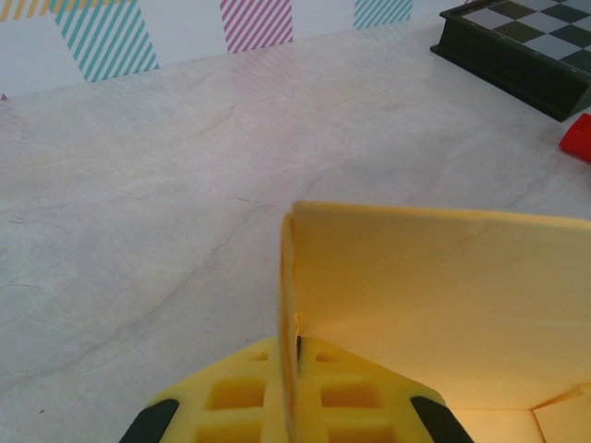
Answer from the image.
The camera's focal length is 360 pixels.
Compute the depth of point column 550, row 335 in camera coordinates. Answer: 0.126 m
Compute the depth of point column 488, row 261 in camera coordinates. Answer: 0.095 m
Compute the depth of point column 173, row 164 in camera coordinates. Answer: 0.335 m
